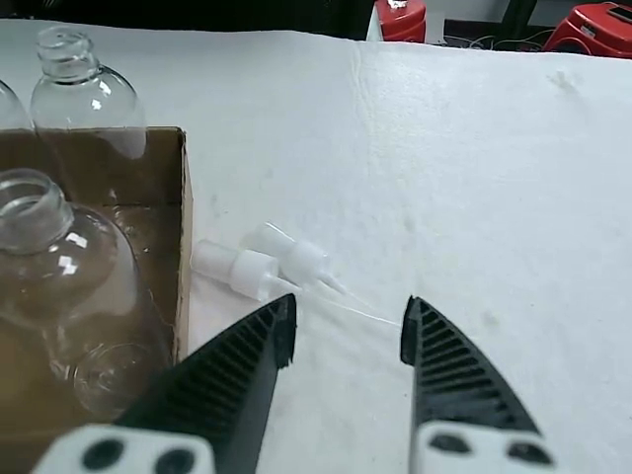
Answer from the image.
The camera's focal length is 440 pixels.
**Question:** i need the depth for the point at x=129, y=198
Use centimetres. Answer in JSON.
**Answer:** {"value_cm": 27.2}

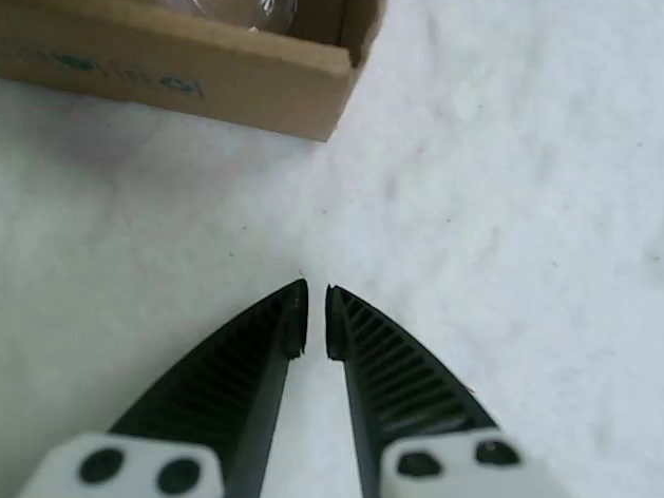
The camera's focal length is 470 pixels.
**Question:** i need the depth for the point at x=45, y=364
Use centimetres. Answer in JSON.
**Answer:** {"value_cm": 14.8}

